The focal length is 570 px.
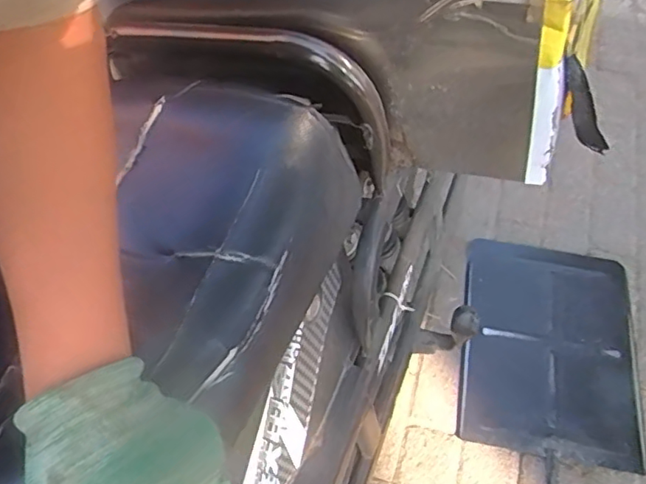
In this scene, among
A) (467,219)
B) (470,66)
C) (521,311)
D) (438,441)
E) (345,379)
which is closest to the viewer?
(470,66)

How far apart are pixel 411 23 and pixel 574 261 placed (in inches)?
33.17

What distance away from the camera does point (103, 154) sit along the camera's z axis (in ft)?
1.026

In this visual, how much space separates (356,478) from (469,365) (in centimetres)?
43.2

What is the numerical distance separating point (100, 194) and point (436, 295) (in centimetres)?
87.9

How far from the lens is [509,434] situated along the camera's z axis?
96.3 centimetres

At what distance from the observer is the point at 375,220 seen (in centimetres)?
56.0

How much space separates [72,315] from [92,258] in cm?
3.2

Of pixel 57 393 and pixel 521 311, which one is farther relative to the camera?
pixel 521 311

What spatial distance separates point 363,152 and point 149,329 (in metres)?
0.257

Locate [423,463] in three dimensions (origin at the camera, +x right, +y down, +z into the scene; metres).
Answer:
(0.171, 0.377, 0.949)

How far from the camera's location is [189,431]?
29.9 centimetres

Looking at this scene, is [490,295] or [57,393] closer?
[57,393]

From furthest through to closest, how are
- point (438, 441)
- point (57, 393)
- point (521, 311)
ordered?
point (521, 311) > point (438, 441) > point (57, 393)

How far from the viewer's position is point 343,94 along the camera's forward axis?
1.595ft

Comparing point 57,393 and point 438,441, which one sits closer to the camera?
point 57,393

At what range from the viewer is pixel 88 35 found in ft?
0.998

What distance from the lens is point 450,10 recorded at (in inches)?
16.49

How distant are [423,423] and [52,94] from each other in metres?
0.856

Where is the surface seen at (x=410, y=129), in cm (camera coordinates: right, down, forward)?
(8.1, -10.5, 52.8)

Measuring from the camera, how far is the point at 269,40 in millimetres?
487

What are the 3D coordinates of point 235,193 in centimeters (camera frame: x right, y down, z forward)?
(-6.5, -3.6, 42.1)

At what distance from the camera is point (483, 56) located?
43.7cm
